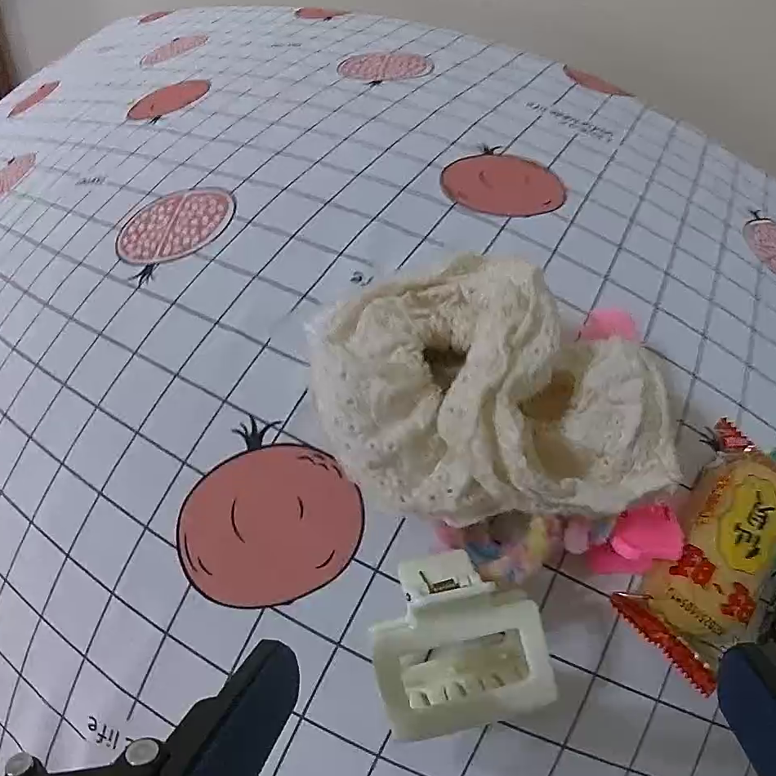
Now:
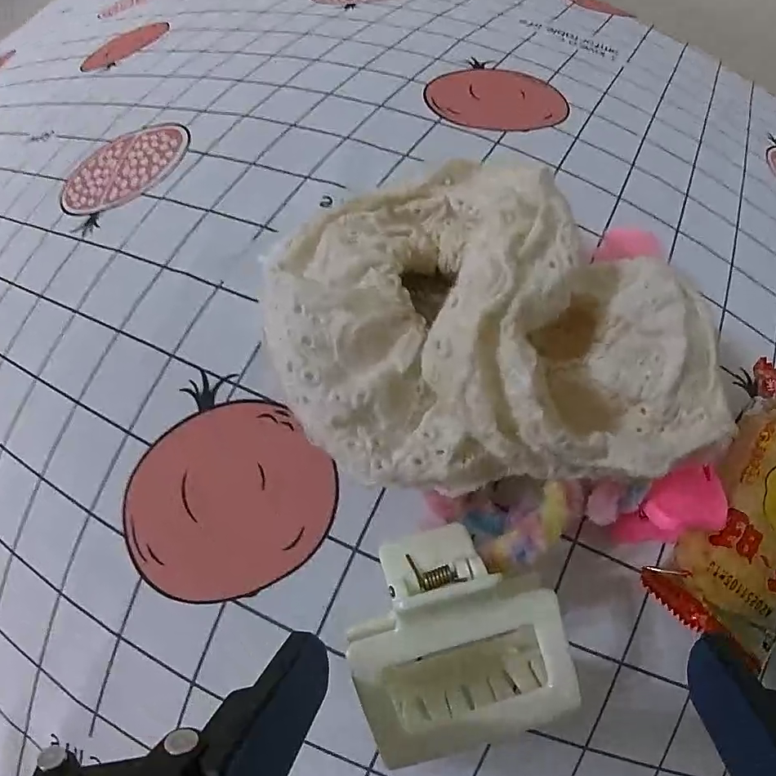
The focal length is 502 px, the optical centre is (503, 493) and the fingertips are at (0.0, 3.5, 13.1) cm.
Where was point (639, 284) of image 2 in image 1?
[607, 362]
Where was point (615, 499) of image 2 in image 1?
[586, 532]
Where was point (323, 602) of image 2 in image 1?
[347, 612]
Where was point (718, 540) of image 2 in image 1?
[676, 570]
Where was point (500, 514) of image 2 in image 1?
[495, 546]
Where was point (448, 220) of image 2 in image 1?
[460, 305]
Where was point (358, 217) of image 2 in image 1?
[388, 301]
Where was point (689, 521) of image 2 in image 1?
[649, 553]
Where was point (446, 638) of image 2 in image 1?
[448, 636]
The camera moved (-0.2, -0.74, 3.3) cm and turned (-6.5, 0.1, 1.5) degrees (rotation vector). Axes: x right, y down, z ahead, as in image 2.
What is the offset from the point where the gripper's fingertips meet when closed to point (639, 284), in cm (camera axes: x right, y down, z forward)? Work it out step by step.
Same point in image 1: (607, 362)
Lens distortion: too large to triangulate
Depth by eye ≈ 11.2 cm
Right of the camera ≈ 3.3 cm
Down from the camera ≈ -5.1 cm
From the fingertips = (right, down, depth) − fingertips = (3.3, -5.1, 11.2) − (0.0, 3.5, 13.1) = (3.3, -8.6, -1.9) cm
If I closed now, would that point be between the fingertips? no
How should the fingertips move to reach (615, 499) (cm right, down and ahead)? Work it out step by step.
Same point in image 1: (586, 532)
Lens distortion: small
Without the rotation = (586, 532) rotated by (6.5, -0.1, -1.5) degrees = (585, 473)
Shift in x = 585 − 615 = -30 px
Pixels from centre = 585 − 503 = 82 px
Depth = (focal length × move right − pixels from centre × move ahead) / shift = (502 × (-0.2) − 82 × 3.3) / (-30) = (-100.4 − 270.6) / (-30) = -371 / (-30) = 12.4 cm
Right of the camera = (x − centre x) × depth / focal length = (615 − 503) × 12.4 / 502 = 2.8 cm
Down from the camera = (y − centre y) × depth / focal length = (499 − 493) × 12.4 / 502 = 0.1 cm
From the fingertips = (right, down, depth) − fingertips = (2.8, 0.1, 12.4) − (0.0, 3.5, 13.1) = (2.8, -3.4, -0.7) cm
If I closed now, would that point be between the fingertips? no
